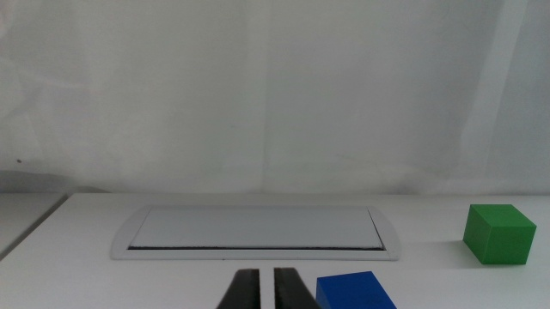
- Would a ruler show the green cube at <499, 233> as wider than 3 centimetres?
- Yes.
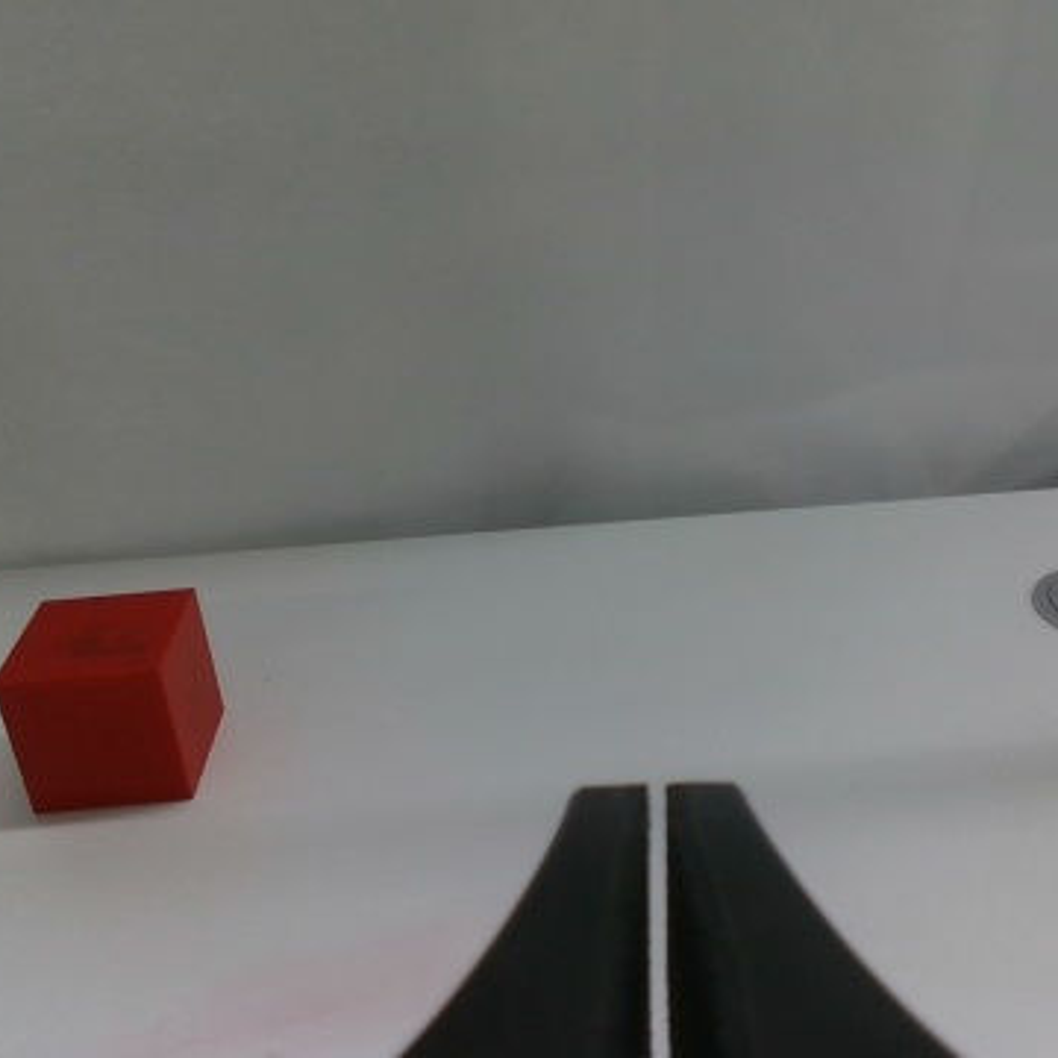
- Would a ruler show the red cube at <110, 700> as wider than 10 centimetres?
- No.
